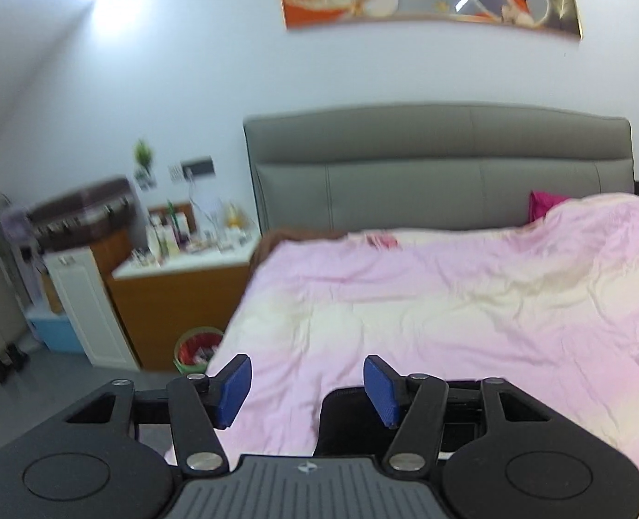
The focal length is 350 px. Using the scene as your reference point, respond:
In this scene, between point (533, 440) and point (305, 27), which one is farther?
point (305, 27)

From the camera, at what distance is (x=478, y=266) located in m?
0.866

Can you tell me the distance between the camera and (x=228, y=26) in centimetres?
126.9

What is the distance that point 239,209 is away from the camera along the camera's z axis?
1.615m

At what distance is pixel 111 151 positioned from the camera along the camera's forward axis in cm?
155.5

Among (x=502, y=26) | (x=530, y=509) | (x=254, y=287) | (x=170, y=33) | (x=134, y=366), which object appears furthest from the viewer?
(x=134, y=366)

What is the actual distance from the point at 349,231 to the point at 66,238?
1344 millimetres

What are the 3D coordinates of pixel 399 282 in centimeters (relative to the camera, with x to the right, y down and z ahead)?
(21.7, 6.0, 91.3)

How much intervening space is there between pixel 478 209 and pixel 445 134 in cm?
32.8

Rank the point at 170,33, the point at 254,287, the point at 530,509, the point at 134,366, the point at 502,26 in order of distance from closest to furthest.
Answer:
1. the point at 530,509
2. the point at 254,287
3. the point at 502,26
4. the point at 170,33
5. the point at 134,366

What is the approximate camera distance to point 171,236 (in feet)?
4.628

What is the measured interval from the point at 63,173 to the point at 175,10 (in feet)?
3.798

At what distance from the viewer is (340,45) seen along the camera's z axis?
1275 millimetres

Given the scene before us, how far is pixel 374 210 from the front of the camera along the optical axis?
131.1cm

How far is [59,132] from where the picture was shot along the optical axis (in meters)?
1.521

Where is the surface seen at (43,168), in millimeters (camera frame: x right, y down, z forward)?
(-1737, -613, 1613)

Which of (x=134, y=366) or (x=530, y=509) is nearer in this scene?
(x=530, y=509)

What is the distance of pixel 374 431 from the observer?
42.8 centimetres

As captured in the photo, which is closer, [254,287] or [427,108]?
[254,287]

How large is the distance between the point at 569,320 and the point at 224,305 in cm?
118.8

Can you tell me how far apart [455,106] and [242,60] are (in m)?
0.942

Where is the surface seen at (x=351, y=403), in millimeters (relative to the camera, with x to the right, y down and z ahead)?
(49, 212, 477)

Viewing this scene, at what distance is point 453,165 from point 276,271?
81.8 cm
